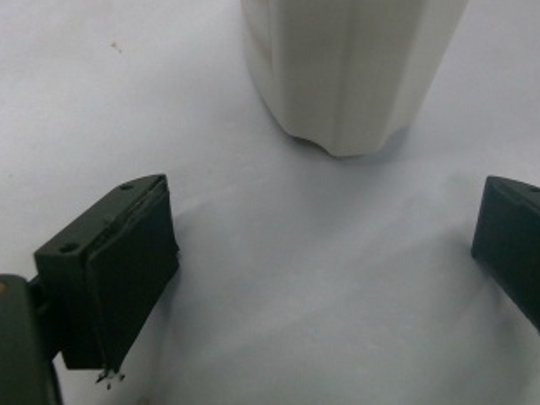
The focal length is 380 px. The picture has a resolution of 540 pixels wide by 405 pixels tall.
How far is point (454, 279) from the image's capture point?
0.098m

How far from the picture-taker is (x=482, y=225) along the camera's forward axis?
0.087 metres

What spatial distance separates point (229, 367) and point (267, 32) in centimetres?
8.0

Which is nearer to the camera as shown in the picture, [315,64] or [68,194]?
[315,64]

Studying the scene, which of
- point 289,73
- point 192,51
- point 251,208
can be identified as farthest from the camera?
point 192,51

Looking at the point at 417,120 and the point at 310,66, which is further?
the point at 417,120

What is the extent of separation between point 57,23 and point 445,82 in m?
0.141

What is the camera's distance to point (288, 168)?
11.4 cm

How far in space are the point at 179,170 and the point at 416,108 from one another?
0.075m

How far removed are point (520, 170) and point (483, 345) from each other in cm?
5.5

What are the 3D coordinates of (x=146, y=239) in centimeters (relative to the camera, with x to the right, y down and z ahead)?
(-2.5, 0.8, 8.0)

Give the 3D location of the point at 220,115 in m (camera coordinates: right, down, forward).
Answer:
(-0.016, -0.028, 0.123)

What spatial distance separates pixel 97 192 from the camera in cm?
11.4

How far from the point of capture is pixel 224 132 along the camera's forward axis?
0.121 metres

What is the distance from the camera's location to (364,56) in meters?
0.079

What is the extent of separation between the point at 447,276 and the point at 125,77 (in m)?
0.120

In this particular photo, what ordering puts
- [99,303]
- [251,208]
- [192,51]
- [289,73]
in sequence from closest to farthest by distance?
[99,303]
[289,73]
[251,208]
[192,51]

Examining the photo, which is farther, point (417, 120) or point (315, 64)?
point (417, 120)

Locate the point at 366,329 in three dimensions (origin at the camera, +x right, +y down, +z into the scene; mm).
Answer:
(25, 33, 94)

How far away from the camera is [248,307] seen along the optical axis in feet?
0.322

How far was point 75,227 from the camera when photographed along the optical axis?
2.78 inches

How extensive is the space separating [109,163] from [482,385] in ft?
0.391

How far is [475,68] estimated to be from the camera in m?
0.127
